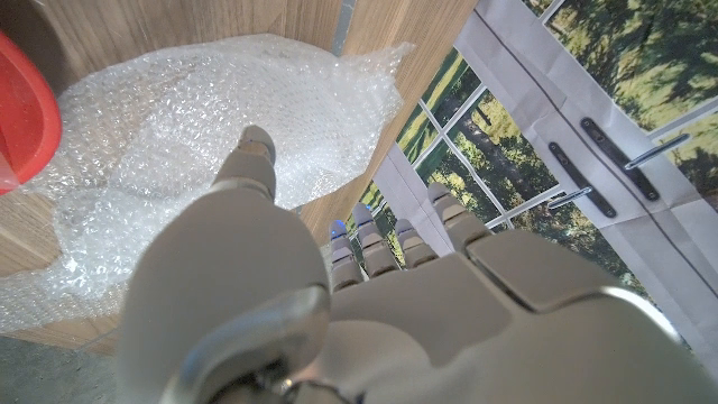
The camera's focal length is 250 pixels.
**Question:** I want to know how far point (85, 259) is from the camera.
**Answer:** 24.4 cm.

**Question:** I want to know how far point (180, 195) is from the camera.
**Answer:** 28.6 cm.

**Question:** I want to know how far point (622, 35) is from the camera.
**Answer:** 29.1 cm.

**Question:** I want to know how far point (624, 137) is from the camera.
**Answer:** 31.3 cm.

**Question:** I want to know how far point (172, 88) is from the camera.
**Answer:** 23.3 cm.

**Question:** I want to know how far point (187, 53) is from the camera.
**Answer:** 21.5 cm.

